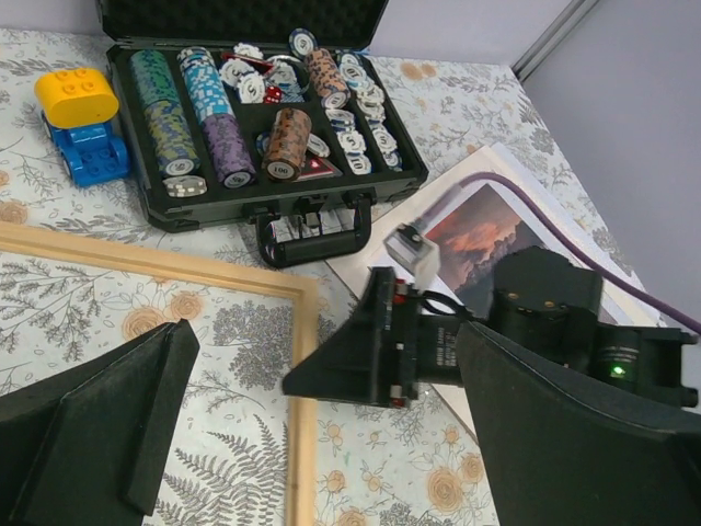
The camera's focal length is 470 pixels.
The yellow brick lies at roughly 16.4 inches from the camera.
Width-wise, the yellow brick comes in at 2.4 inches.
